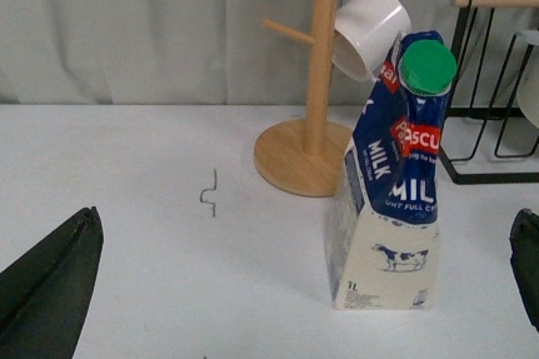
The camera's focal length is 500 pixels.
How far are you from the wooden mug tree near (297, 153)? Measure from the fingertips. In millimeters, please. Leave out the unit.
426
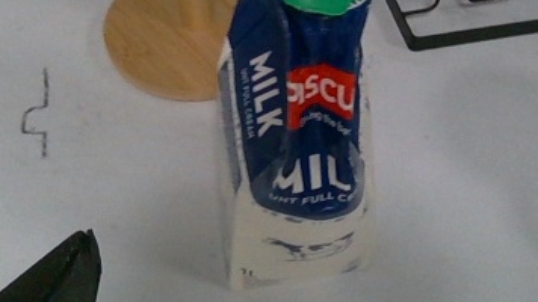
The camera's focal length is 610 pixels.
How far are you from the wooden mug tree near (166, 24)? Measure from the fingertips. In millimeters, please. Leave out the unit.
325
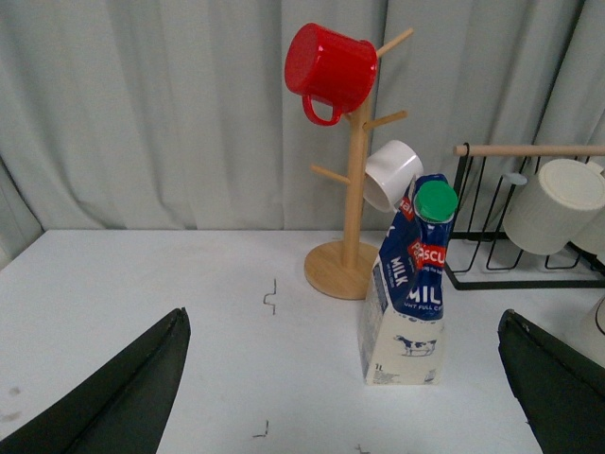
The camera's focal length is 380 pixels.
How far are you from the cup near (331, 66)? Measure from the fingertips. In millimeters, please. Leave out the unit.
300
